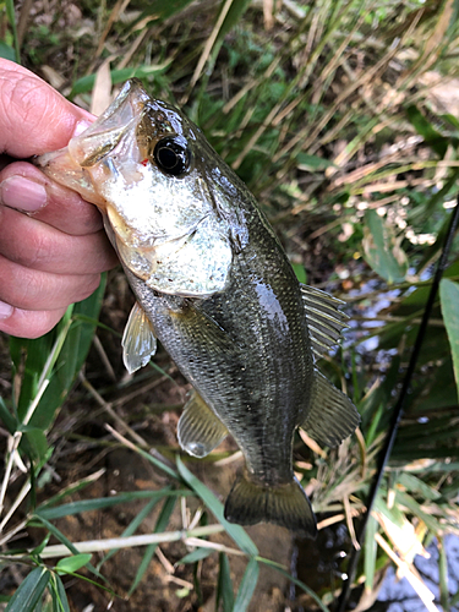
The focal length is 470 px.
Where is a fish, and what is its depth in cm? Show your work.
Pixel: (212, 300)
Endpoints: (116, 98), (315, 535)
Size in the image = √((315 - 116)² + (535 - 98)²) = 480 px
True size ≈ 17.5 cm
Depth = focal length × true size / size in the image = 470 × 17.5 / 480 = 17.1 cm
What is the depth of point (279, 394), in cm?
18.9
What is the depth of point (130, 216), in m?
0.149
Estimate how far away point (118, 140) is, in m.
0.143
